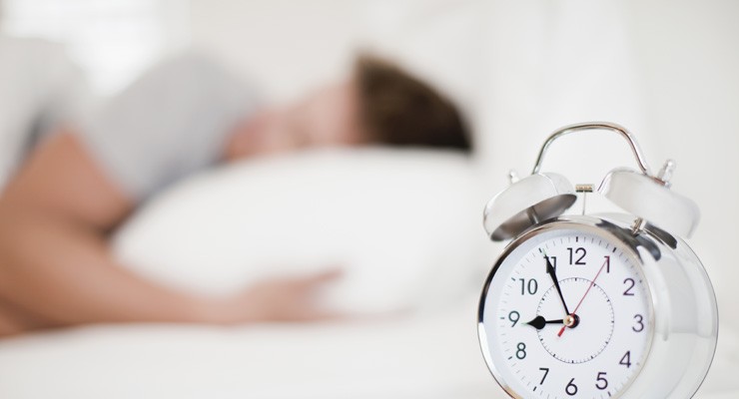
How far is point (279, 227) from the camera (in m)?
1.355
